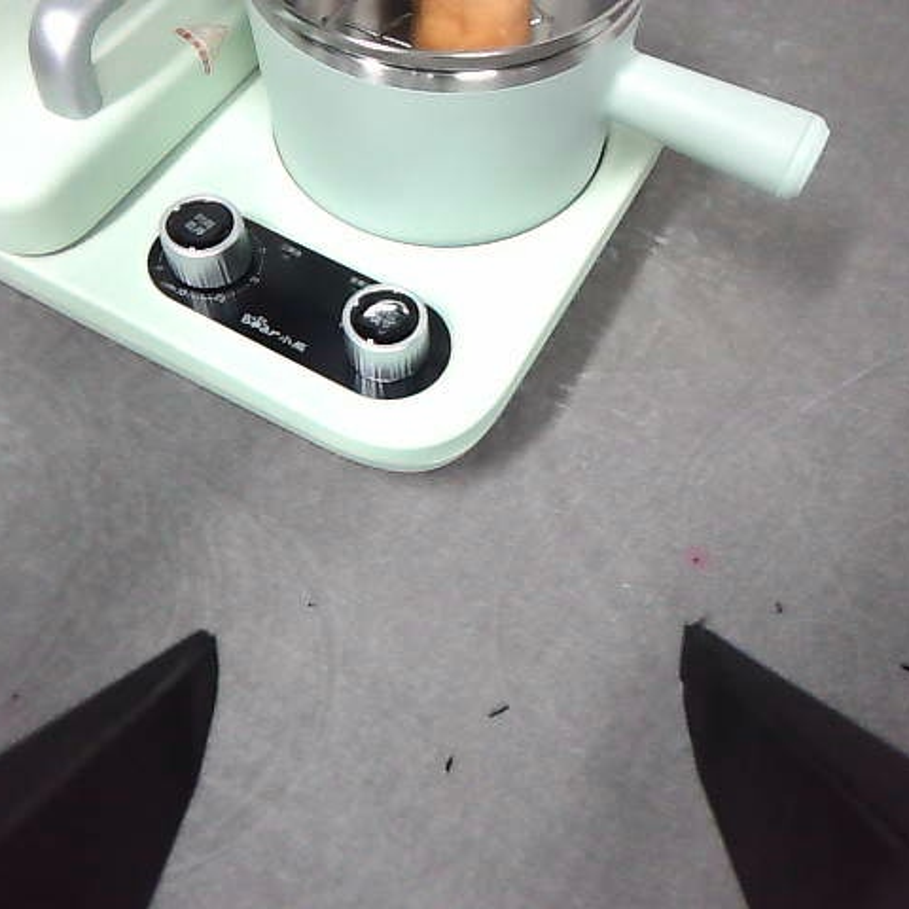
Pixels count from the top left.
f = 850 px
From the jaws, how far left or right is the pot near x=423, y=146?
left: 0.4 inches

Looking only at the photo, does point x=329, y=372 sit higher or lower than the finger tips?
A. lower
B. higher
B.

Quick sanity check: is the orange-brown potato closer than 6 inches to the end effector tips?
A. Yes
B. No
B.

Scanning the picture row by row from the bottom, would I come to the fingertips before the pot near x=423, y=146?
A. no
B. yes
B.

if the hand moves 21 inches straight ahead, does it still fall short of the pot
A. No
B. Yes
A.

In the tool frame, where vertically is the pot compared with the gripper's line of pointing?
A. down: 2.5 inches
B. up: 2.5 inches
B.

